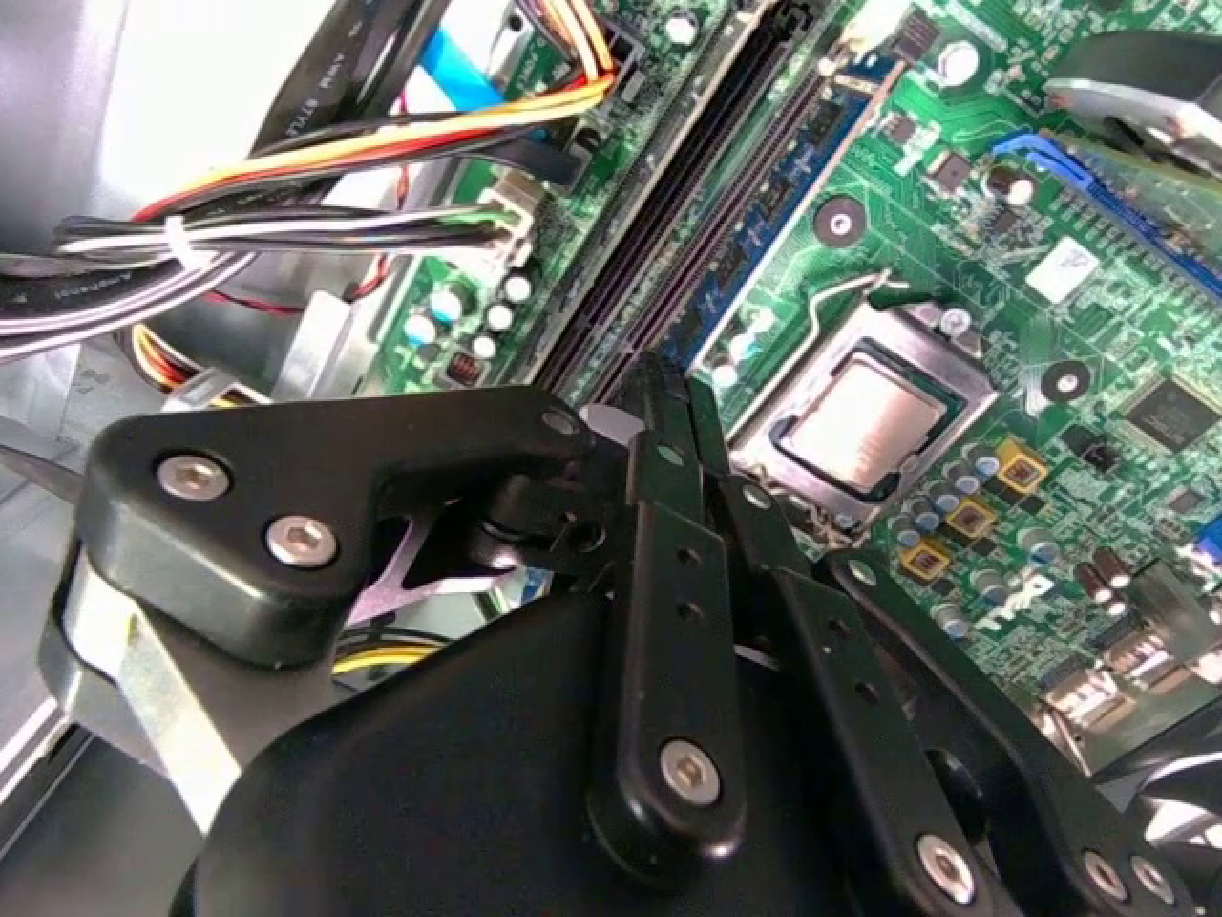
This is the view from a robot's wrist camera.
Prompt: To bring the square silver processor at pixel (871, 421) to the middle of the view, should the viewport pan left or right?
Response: Right

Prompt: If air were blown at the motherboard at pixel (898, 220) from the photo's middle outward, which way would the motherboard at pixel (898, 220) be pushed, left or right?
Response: Right

